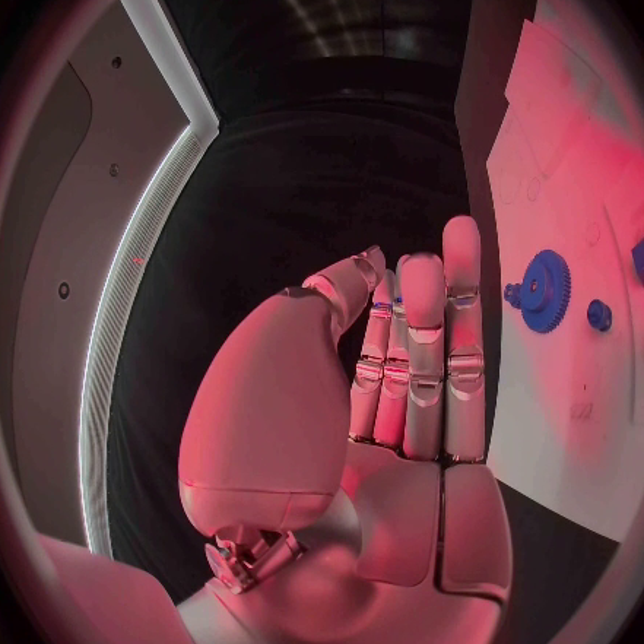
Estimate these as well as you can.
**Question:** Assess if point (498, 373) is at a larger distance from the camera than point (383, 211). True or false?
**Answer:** false

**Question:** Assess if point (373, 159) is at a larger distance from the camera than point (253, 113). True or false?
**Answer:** false

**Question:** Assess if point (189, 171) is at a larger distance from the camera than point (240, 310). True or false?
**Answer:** true

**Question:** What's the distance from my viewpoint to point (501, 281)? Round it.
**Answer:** 19 cm

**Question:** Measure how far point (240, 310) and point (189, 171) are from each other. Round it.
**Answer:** 122 cm

